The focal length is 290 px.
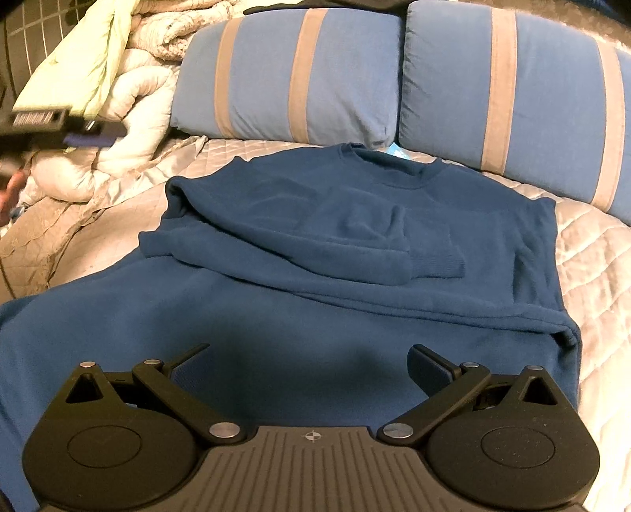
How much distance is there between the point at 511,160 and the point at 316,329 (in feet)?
1.378

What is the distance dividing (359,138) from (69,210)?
0.681 meters

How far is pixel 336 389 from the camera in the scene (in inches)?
7.23

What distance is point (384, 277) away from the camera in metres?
0.233

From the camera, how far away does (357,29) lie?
41.3 centimetres

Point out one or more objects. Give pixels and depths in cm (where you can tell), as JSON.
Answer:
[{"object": "dark blue sweater", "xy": [355, 236], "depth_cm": 27.7}, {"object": "quilted bed", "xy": [592, 252]}]

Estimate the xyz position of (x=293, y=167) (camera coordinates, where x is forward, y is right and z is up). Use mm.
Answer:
(439, -30, 167)

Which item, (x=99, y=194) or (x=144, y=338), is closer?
(x=144, y=338)

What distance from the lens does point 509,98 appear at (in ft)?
1.069

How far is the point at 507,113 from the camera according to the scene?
0.340 meters

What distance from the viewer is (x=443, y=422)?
6.2 centimetres

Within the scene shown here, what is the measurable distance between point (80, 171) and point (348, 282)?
64.3 cm

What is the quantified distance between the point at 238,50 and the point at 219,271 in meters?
0.550

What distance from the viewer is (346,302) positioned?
0.773 ft

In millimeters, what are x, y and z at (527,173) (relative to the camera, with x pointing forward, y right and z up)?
(370, 350, 167)

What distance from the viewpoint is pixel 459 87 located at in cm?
36.7

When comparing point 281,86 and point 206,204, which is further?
point 281,86

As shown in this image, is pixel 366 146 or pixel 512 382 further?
pixel 366 146
